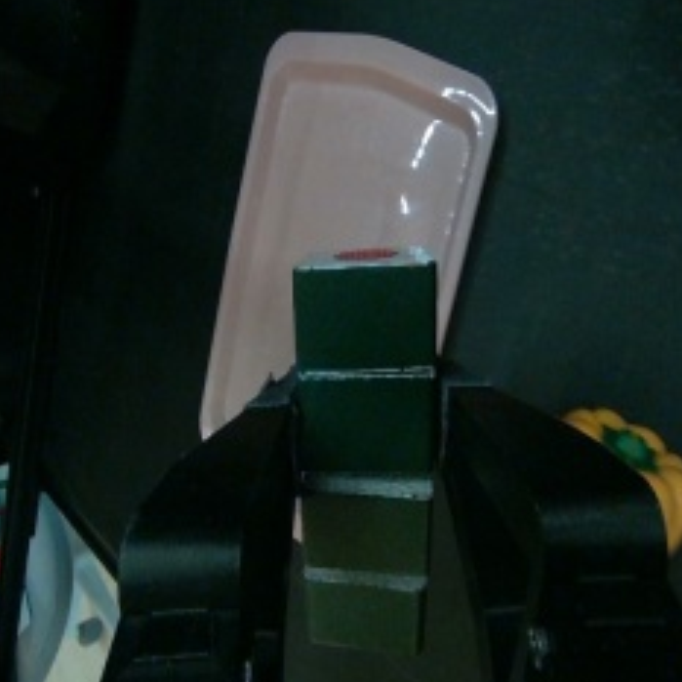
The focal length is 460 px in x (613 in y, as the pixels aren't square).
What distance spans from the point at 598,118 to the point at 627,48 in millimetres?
25

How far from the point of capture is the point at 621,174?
207 mm

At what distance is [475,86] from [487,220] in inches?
2.04

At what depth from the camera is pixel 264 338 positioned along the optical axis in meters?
0.31

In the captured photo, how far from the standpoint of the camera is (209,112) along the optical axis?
1.072 ft

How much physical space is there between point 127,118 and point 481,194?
0.30m

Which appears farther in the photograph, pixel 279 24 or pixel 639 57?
pixel 279 24

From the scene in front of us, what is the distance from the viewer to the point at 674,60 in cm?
19.5

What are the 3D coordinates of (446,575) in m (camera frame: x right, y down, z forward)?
(0.060, 0.099, 0.262)

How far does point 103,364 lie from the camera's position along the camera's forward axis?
1.333ft

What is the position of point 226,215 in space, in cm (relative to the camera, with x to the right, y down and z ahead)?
(-8.1, -6.7, 32.6)

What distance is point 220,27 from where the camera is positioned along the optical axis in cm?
31.9

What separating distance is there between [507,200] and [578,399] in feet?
0.27

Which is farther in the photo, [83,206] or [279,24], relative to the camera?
[83,206]

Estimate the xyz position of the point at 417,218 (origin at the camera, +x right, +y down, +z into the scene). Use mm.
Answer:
(42, -51, 252)

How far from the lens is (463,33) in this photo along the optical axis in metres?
0.24

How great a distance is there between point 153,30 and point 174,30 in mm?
25

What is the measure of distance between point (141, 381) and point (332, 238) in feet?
0.67

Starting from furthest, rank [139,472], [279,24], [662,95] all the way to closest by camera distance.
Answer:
[139,472], [279,24], [662,95]

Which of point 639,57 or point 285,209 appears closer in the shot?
point 639,57

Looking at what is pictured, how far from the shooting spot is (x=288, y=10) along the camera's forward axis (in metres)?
0.29

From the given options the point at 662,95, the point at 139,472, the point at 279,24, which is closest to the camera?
the point at 662,95

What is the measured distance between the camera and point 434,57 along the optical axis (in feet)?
0.81
